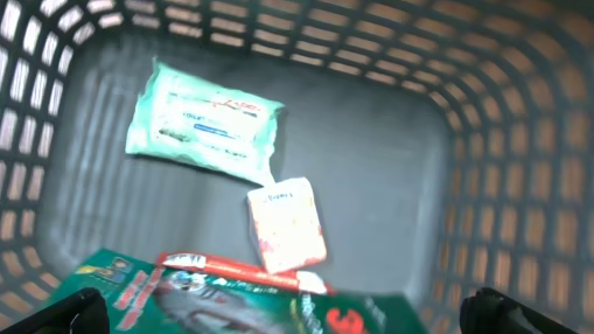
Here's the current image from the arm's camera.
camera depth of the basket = 31 cm
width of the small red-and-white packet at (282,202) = 5 cm
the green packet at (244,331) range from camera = 25 cm
